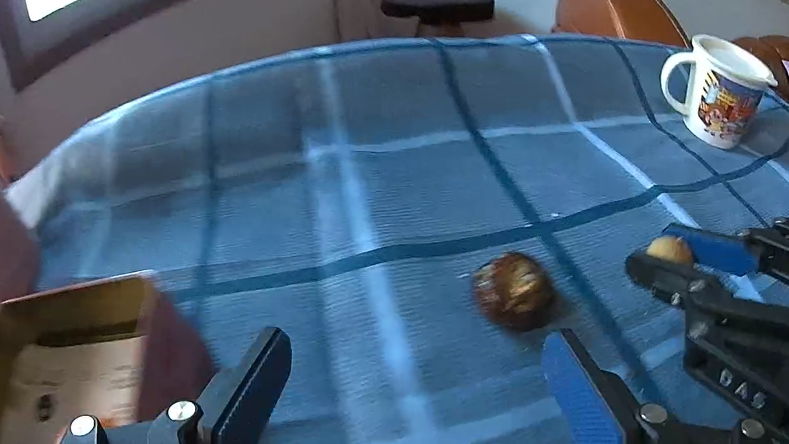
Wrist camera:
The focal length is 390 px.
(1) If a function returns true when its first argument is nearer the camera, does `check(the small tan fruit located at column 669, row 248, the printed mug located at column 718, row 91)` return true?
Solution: yes
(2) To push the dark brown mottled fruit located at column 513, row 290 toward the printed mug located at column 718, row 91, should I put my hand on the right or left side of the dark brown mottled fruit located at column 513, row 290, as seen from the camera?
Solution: left
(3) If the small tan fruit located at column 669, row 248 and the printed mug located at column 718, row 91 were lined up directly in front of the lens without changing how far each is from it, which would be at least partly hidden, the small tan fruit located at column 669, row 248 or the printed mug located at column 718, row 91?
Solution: the printed mug
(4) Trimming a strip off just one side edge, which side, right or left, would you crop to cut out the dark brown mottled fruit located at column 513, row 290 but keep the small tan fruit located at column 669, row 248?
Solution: left
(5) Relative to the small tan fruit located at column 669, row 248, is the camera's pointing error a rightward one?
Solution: no
